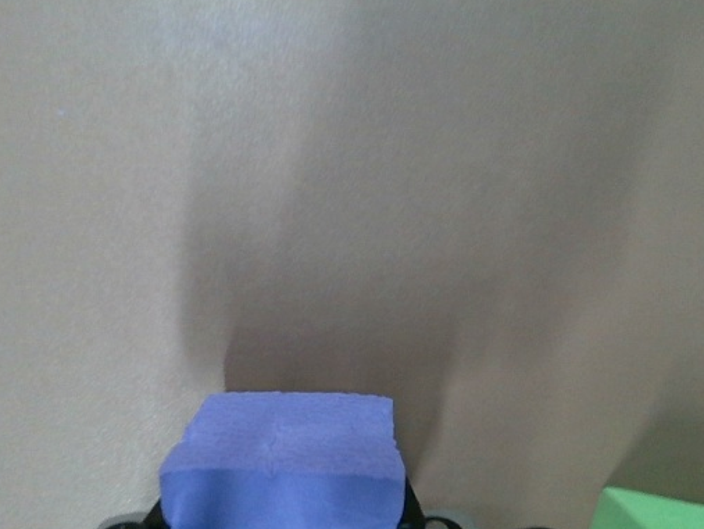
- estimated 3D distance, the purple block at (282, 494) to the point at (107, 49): 14.0 cm
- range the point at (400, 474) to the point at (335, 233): 8.5 cm
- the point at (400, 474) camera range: 11.5 cm
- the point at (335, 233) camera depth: 17.7 cm
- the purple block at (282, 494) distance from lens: 11.1 cm
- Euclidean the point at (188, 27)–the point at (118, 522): 14.0 cm
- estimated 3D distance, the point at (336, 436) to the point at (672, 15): 16.8 cm
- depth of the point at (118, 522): 11.4 cm
